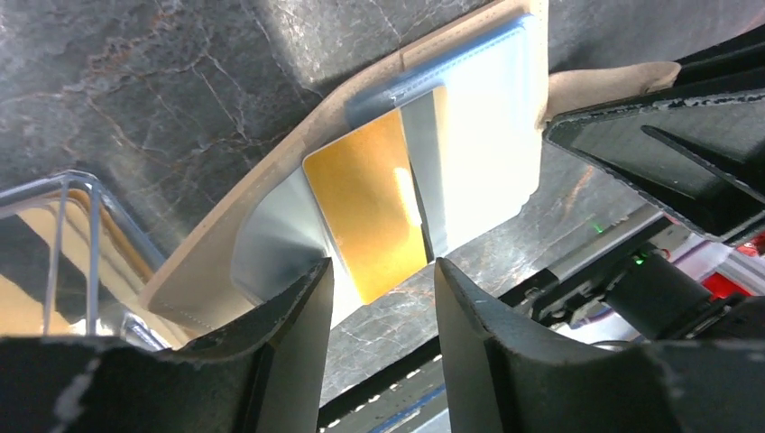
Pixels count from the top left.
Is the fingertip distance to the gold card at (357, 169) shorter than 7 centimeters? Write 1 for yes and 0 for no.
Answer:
1
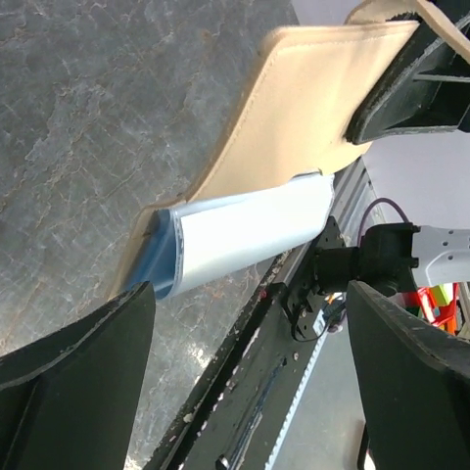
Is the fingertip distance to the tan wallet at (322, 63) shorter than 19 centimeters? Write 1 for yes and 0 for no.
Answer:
1
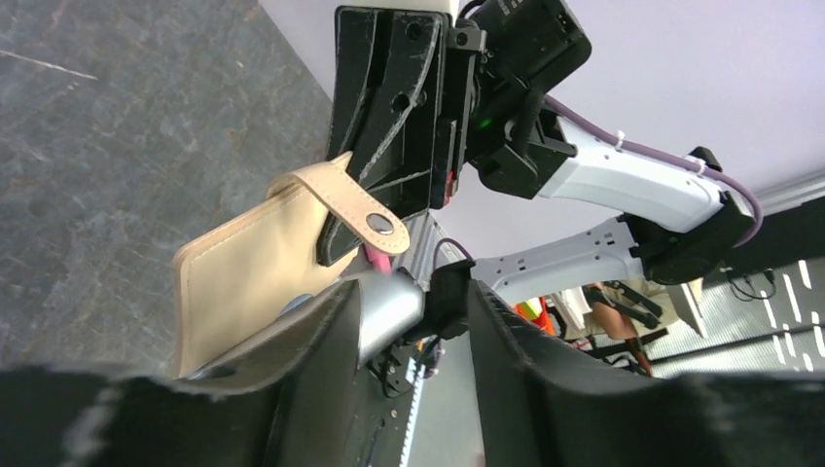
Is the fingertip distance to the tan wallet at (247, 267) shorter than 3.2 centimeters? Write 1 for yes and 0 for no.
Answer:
0
